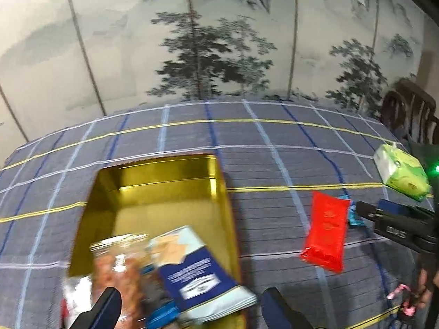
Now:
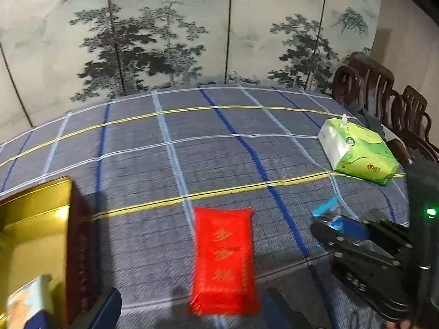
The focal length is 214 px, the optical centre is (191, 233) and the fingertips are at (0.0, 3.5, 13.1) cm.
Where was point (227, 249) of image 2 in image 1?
[331, 224]
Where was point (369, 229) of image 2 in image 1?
[409, 209]
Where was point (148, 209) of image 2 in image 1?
[266, 191]
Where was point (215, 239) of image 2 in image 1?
[325, 216]
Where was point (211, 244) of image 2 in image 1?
[322, 219]
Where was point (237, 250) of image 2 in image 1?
[337, 225]
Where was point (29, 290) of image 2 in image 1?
[179, 234]
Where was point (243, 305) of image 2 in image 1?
[338, 261]
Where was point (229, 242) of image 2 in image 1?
[334, 219]
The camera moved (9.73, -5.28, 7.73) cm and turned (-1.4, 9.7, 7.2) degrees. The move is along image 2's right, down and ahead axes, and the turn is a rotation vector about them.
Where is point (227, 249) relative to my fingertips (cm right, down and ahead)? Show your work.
Match in image 1: (331, 224)
Lens distortion: too large to triangulate
Estimated depth ≈ 18.8 cm
Right of the camera = (x - centre x) * depth / focal length = (227 - 191) * 18.8 / 214 = 3.2 cm
Down from the camera = (y - centre y) * depth / focal length = (249 - 233) * 18.8 / 214 = 1.4 cm
From the fingertips = (right, down, depth) - fingertips = (3.2, 1.4, 18.8) - (0.0, 3.5, 13.1) = (3.2, -2.1, 5.7) cm
Would closing now pinch that exact spot? no
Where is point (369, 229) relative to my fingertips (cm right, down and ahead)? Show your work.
Match in image 1: (409, 209)
Lens distortion: too large to triangulate
Estimated depth ≈ 16.3 cm
Right of the camera ≈ 18.3 cm
Down from the camera ≈ -0.3 cm
From the fingertips = (right, down, depth) - fingertips = (18.3, -0.3, 16.3) - (0.0, 3.5, 13.1) = (18.3, -3.8, 3.2) cm
Would closing now pinch that exact spot? no
